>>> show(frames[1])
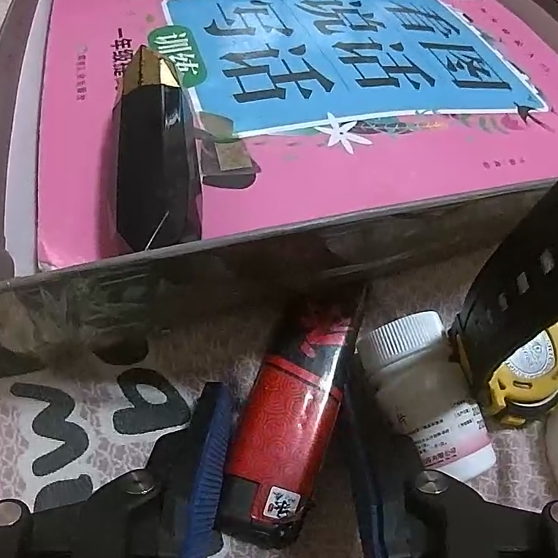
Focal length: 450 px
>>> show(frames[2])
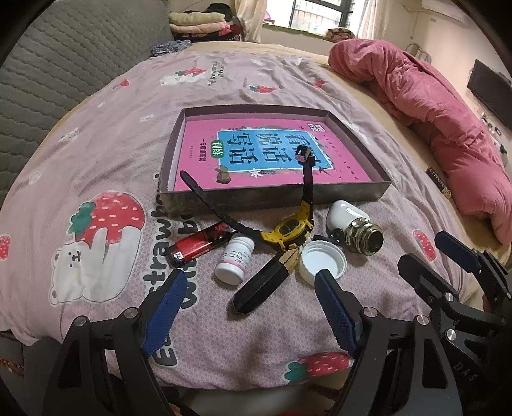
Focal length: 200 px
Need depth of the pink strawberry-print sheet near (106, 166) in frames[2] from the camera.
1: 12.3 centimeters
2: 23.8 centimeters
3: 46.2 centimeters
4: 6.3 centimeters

2

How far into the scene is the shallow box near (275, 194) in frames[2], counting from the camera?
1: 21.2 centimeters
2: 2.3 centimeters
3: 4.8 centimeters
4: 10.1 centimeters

1

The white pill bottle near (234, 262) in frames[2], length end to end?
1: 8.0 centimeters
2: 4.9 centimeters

2

